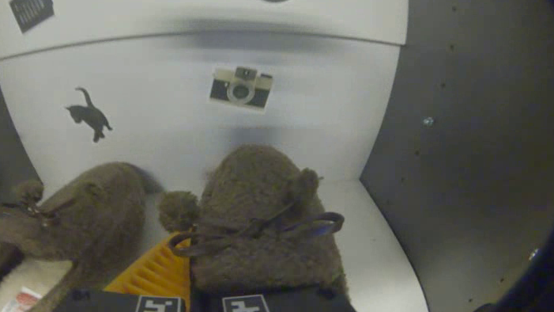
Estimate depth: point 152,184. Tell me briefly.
About 21.9 centimeters from the camera.
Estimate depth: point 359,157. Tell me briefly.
About 25.7 centimeters from the camera.
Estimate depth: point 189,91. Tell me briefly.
About 16.8 centimeters from the camera.
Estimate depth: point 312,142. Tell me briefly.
About 22.6 centimeters from the camera.
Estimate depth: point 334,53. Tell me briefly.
About 17.5 centimeters from the camera.
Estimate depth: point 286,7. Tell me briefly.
About 14.4 centimeters from the camera.
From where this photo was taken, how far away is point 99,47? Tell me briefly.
Somewhere near 12.8 centimeters.
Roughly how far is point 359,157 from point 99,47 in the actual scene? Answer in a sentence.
That's roughly 25.3 centimeters.
